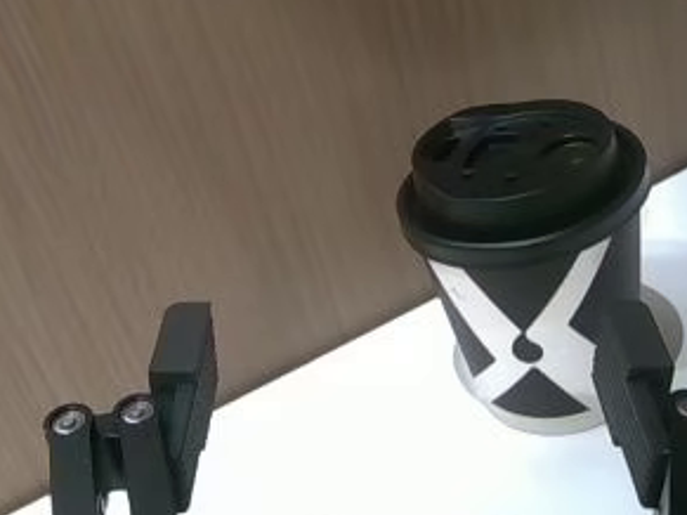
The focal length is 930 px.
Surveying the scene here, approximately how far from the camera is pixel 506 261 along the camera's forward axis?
11.93 inches

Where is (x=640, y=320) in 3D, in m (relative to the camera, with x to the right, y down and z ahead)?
(0.055, 0.011, 0.173)

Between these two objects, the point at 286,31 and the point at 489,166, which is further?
the point at 286,31

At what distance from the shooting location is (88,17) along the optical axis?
13.55 inches

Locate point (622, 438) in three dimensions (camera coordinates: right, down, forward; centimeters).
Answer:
(5.0, 3.2, 16.9)

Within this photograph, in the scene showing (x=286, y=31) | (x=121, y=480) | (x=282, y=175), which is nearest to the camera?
(x=121, y=480)

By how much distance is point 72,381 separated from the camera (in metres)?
0.405

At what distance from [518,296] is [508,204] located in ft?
0.110

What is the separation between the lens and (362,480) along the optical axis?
0.370m

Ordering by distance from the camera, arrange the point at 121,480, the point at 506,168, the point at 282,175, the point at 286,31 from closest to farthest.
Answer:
the point at 121,480, the point at 506,168, the point at 286,31, the point at 282,175

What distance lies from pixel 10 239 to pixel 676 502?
0.948 feet

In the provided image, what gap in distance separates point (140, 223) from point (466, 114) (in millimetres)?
141

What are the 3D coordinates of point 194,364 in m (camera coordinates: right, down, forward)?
(-0.026, 0.019, 0.170)

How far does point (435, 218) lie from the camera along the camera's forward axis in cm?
31.8

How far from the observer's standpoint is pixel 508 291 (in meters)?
0.313

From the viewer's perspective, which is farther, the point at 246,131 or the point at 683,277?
the point at 683,277

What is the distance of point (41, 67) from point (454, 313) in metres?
0.179

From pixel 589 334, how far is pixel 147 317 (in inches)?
7.36

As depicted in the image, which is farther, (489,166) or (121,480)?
(489,166)

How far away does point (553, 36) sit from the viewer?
42.7 centimetres

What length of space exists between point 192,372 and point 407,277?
0.942ft

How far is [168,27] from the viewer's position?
357 millimetres

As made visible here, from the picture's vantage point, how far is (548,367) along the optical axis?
335 millimetres
